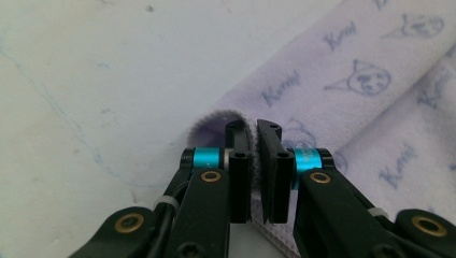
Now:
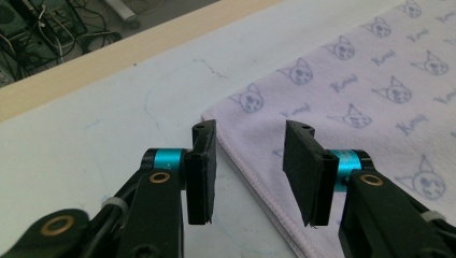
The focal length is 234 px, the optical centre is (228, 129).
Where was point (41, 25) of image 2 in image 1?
out of view
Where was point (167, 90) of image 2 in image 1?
[34, 27]
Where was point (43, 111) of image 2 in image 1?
out of view
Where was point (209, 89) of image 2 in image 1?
[92, 20]
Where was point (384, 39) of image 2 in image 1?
out of view
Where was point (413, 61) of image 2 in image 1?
out of view
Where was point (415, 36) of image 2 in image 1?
out of view
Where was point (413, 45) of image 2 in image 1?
out of view
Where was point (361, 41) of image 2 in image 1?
out of view
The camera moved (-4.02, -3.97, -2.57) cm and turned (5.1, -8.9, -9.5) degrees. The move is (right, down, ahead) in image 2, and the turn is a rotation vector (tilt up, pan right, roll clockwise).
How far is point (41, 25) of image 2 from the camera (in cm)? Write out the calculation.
Same point in image 1: out of view, so can't triangulate
Depth ≈ 112.9 cm
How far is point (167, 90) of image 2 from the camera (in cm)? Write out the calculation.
Same point in image 1: (34, 27)
Lens distortion: small
With the camera's turn undone = (34, 27) rotated by (-5.1, 8.9, 9.5) degrees = (109, 36)
Shift in x = 109 - 167 = -58 px
Pixels from centre = 109 - 228 = -119 px
Depth = (focal length × move right - pixels from centre × move ahead) / shift = (234 × (-4.02) - (-119) × (-2.57)) / (-58) = (-940.68 - 305.83) / (-58) = -1246.51 / (-58) = 21.5 cm
